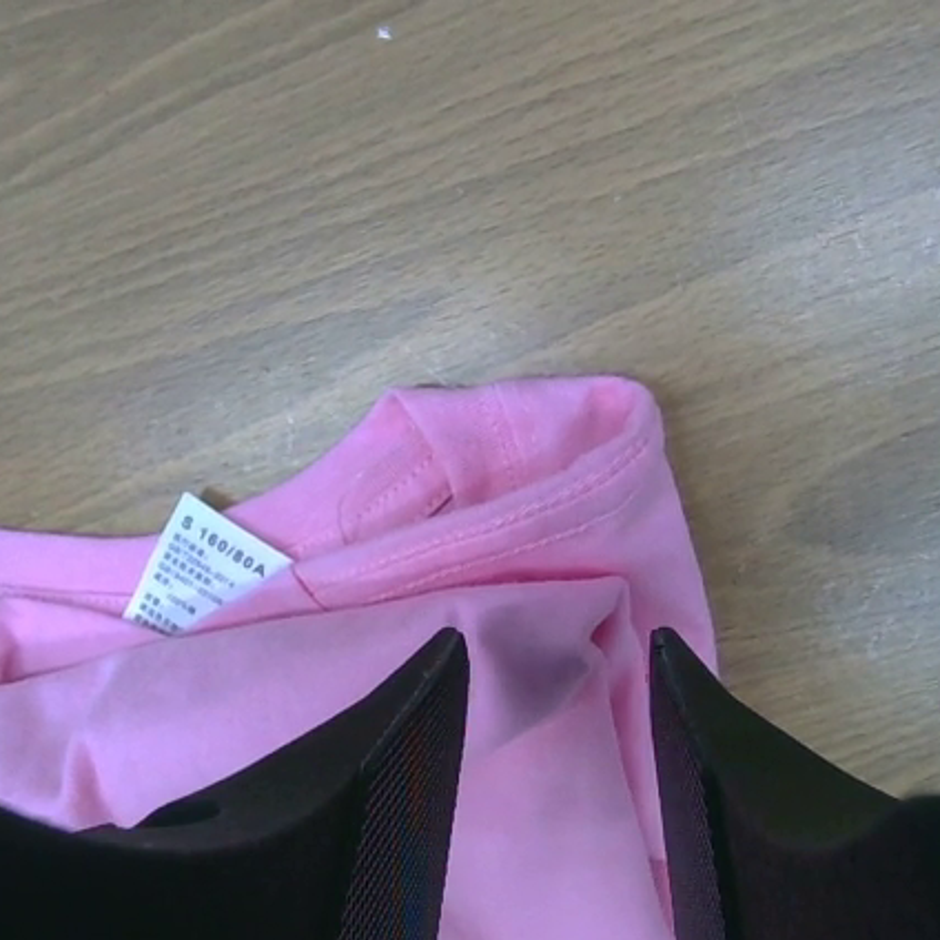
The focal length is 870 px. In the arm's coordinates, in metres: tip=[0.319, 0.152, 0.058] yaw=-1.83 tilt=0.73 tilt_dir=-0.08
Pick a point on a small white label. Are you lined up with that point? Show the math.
Small white label: pixel (207, 564)
Going straight down, the gripper lands at: (579, 614)
Gap right in the image ≈ -0.087 m
Gap up in the image ≈ 0.006 m
Image right, in the arm's axes = (cos(yaw), sin(yaw)) = (cos(-1.83), sin(-1.83)) = (-0.256, -0.967)
Image up, in the arm's axes = (-sin(yaw), cos(yaw)) = (0.967, -0.256)
Move = gap right × image right + gap up × image up = -0.087 × (-0.256, -0.967) + 0.006 × (0.967, -0.256) = (0.028, 0.083) m
Target = tip + move = (0.319, 0.152) + (0.028, 0.083) = (0.347, 0.235) m
Distance to move = √(0.028² + 0.083²) = 0.088 m
Lined up (within 0.02 m)? 0.088 ≥ 0.02, so no
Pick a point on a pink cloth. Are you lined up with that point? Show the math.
Pink cloth: pixel (506, 511)
Going straight down, the gripper lands at: (579, 614)
Gap right in the image ≈ -0.015 m
Gap up in the image ≈ 0.021 m
Image right, in the arm's axes = (cos(yaw), sin(yaw)) = (cos(-1.83), sin(-1.83)) = (-0.256, -0.967)
Image up, in the arm's axes = (-sin(yaw), cos(yaw)) = (0.967, -0.256)
Move = gap right × image right + gap up × image up = -0.015 × (-0.256, -0.967) + 0.021 × (0.967, -0.256) = (0.024, 0.009) m
Target = tip + move = (0.319, 0.152) + (0.024, 0.009) = (0.343, 0.161) m
Distance to move = √(0.024² + 0.009²) = 0.026 m
Lined up (within 0.02 m)? 0.026 ≥ 0.02, so no
